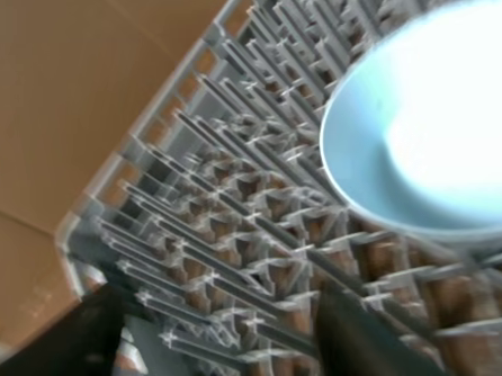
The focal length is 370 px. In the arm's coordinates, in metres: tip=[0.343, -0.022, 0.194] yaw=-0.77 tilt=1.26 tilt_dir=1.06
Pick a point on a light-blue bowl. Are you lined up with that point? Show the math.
Light-blue bowl: pixel (447, 127)
Spot straight below the gripper: below the picture
Offset right in the picture ≈ 0.075 m
Offset up in the picture ≈ 0.115 m
Picture right, in the arm's axes = (cos(yaw), sin(yaw)) = (cos(-0.77), sin(-0.77)) = (0.718, -0.696)
Picture up, in the arm's axes = (-sin(yaw), cos(yaw)) = (0.696, 0.718)
Move = offset right × picture right + offset up × picture up = 0.075 × (0.718, -0.696) + 0.115 × (0.696, 0.718) = (0.134, 0.030) m
Target = tip + move = (0.343, -0.022) + (0.134, 0.030) = (0.477, 0.008) m
Distance to move = √(0.134² + 0.030²) = 0.137 m
Lined up (within 0.02 m)? 0.137 ≥ 0.02, so no
